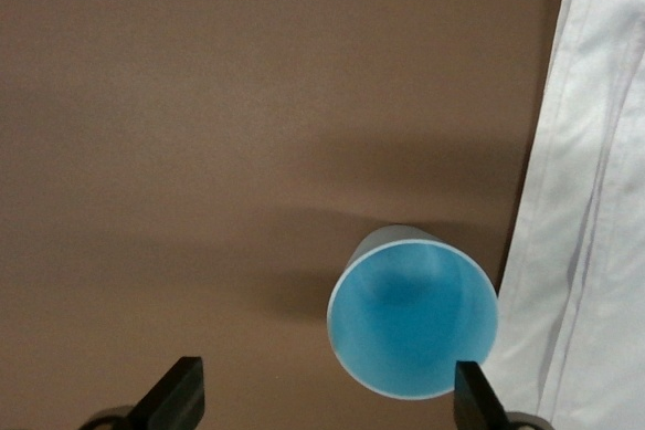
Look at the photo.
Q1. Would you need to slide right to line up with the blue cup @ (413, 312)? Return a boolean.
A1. True

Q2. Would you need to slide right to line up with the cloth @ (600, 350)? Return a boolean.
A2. True

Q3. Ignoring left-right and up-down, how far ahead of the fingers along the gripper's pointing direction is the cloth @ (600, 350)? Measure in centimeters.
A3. 11 centimeters.

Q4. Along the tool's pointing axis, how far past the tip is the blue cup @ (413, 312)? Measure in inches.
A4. 4 inches.

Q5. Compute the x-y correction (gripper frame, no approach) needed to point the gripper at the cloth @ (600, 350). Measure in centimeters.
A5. Right 17 centimeters, then down 3 centimeters.

